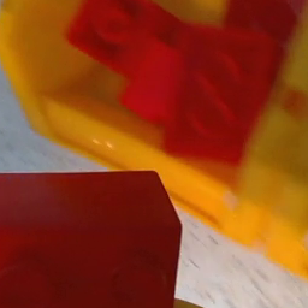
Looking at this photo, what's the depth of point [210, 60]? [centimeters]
About 17.7 cm.
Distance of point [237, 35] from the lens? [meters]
Close to 0.176 m.
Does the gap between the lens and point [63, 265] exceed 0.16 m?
No.
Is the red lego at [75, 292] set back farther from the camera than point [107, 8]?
No.
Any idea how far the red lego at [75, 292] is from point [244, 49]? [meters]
Somewhere around 0.127 m.
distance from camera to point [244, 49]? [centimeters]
That's 17.6 cm.
